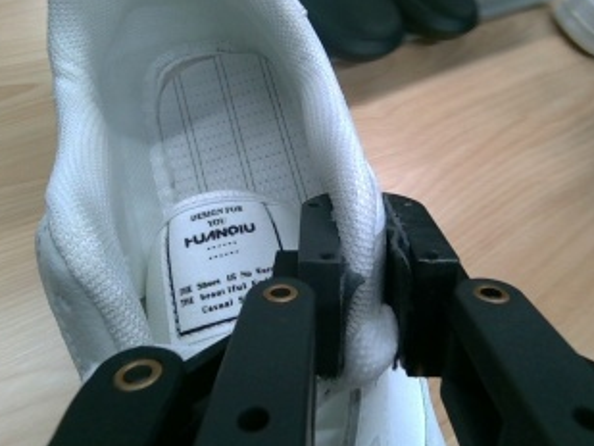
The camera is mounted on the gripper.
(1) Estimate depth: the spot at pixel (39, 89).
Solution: Roughly 24.5 centimetres from the viewpoint.
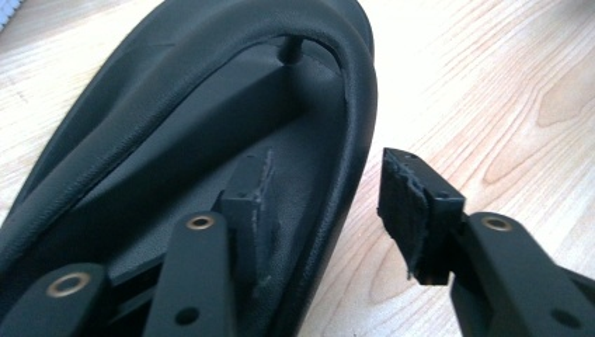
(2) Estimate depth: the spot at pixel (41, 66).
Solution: Roughly 14.1 centimetres from the viewpoint.
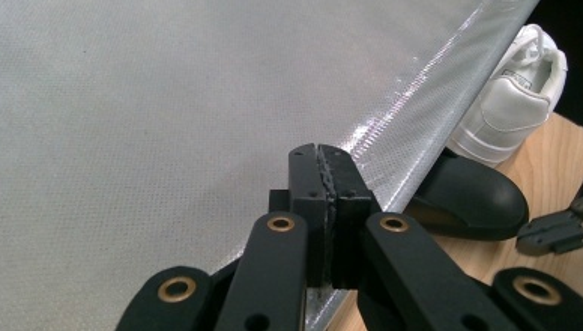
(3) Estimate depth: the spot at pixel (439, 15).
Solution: Roughly 19.6 centimetres from the viewpoint.
